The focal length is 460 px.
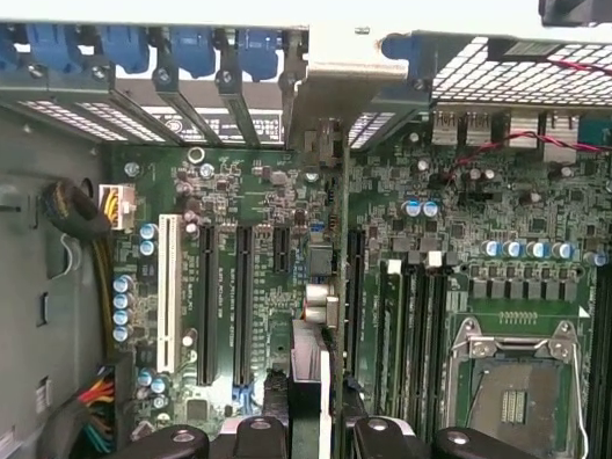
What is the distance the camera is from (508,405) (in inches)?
10.28

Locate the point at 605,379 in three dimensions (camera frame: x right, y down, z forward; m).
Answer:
(0.173, 0.087, 0.264)

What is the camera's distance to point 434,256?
241 millimetres

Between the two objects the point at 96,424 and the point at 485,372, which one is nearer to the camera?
the point at 96,424

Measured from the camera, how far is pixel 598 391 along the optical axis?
0.861ft

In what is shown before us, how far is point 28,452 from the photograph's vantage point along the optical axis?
0.595ft

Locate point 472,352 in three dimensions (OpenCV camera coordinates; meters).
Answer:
(0.093, 0.069, 0.256)

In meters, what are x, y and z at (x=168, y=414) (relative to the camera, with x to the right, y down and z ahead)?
(-0.079, 0.106, 0.254)

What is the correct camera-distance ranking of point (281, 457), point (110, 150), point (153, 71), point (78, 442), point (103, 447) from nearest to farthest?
point (281, 457) < point (153, 71) < point (78, 442) < point (103, 447) < point (110, 150)

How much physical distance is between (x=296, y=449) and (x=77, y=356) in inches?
5.94

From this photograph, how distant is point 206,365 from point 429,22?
210mm

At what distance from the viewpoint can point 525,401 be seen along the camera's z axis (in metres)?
0.261

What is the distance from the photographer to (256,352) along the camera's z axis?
25.6 centimetres

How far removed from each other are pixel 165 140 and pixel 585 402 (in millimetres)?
281

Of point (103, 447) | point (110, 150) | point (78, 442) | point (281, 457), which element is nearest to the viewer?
point (281, 457)

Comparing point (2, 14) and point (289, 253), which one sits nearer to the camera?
point (2, 14)

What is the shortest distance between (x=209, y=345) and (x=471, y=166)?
177 millimetres

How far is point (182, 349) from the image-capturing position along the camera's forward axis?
9.95 inches

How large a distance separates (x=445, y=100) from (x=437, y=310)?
11.2 cm

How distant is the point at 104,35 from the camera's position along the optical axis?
0.429 feet

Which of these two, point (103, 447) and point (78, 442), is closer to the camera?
point (78, 442)

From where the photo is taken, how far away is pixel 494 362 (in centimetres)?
26.0

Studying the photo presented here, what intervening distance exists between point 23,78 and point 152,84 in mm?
40
